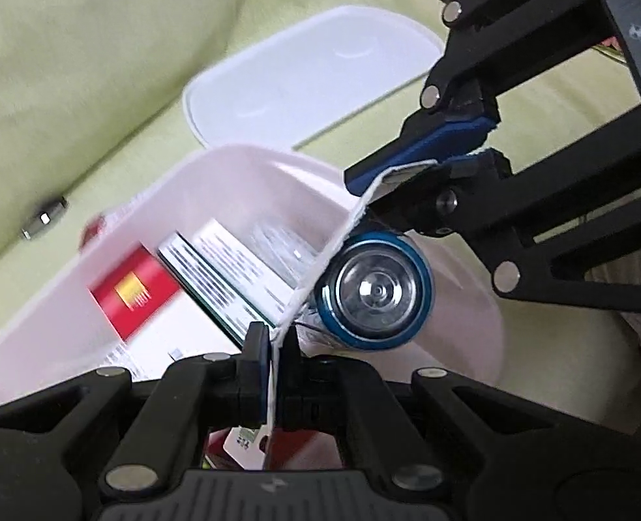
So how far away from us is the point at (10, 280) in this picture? 499 millimeters
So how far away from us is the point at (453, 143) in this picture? 125 millimeters
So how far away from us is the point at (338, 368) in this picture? 105 millimeters
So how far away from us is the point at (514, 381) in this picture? 315 millimeters
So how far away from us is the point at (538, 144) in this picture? 408 millimeters
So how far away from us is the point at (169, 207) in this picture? 308 millimeters
